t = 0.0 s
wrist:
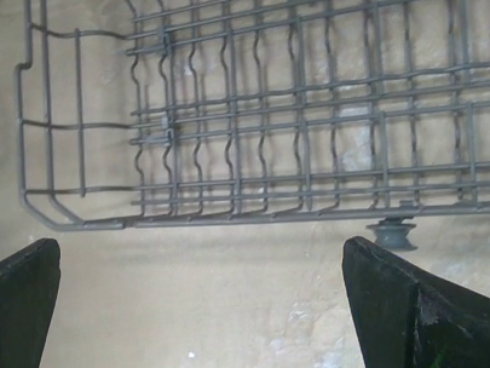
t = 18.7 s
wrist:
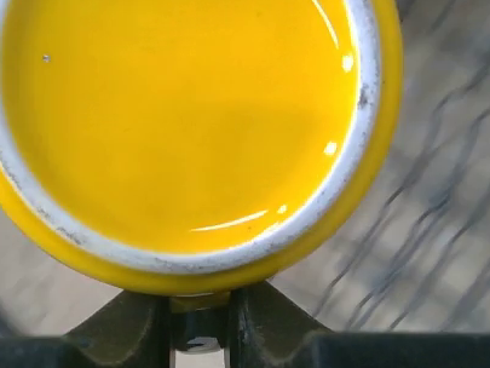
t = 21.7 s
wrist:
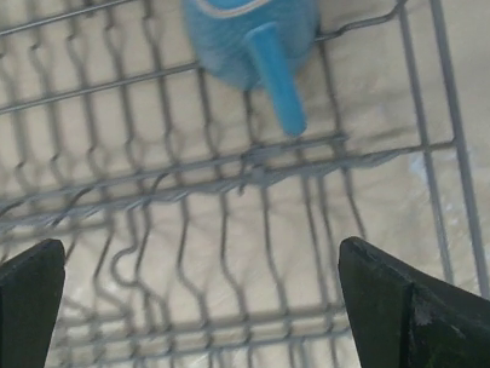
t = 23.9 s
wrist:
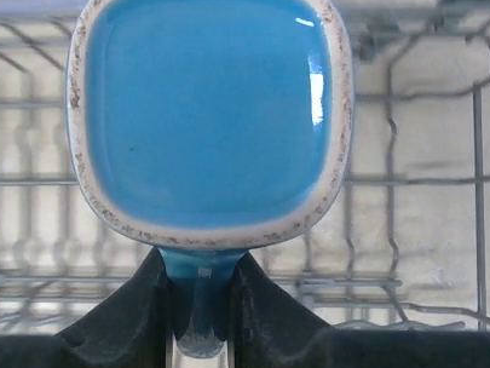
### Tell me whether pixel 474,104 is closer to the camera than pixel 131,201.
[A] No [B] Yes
A

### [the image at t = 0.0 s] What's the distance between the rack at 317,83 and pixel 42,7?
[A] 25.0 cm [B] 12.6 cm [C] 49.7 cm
A

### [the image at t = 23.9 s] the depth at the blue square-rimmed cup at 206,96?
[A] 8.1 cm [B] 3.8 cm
A

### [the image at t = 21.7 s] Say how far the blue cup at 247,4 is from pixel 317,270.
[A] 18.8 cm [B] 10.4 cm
A

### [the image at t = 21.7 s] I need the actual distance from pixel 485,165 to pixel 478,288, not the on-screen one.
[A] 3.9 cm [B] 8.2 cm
B

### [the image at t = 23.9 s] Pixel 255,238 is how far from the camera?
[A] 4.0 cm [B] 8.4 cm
B

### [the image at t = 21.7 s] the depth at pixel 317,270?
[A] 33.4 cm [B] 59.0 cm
A

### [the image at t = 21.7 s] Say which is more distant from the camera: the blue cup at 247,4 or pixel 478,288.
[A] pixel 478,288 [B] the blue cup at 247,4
A

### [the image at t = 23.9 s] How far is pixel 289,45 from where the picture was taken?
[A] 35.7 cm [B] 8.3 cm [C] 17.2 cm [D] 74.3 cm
B

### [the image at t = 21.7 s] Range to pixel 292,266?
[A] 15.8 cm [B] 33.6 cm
B

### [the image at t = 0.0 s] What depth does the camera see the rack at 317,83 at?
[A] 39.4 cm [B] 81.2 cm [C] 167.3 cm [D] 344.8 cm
A

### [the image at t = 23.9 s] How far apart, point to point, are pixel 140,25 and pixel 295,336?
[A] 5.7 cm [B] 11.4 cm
A

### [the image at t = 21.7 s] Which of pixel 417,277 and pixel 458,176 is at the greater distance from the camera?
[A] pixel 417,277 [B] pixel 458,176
B

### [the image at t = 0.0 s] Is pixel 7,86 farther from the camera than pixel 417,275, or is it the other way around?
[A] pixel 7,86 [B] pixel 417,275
A

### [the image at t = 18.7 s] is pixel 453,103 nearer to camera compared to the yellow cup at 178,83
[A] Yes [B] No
B

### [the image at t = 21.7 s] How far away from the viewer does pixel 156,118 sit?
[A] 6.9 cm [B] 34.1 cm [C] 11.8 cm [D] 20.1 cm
B

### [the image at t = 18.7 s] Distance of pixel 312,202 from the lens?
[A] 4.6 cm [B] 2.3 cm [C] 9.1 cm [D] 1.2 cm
C

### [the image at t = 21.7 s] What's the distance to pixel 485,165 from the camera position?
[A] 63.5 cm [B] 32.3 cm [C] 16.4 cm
B

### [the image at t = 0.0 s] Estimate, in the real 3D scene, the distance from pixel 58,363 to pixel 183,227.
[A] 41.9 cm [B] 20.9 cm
B

